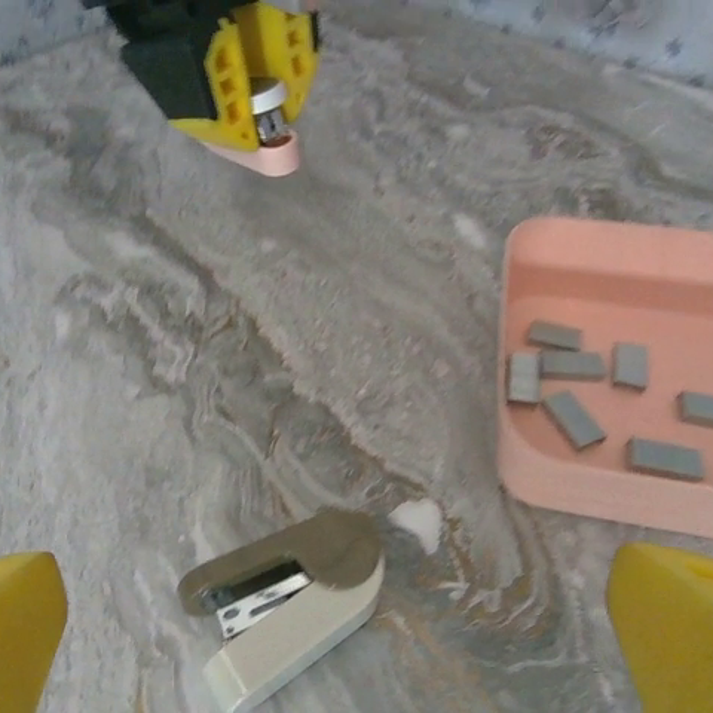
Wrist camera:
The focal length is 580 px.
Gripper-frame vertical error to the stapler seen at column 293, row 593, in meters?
0.074 m down
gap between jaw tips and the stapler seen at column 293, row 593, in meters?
0.098 m
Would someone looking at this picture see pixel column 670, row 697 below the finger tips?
yes
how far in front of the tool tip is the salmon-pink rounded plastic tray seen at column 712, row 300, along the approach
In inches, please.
7.3 in
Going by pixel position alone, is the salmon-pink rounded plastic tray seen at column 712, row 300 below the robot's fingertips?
no
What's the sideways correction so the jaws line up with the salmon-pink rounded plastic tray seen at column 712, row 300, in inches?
7.1 in right
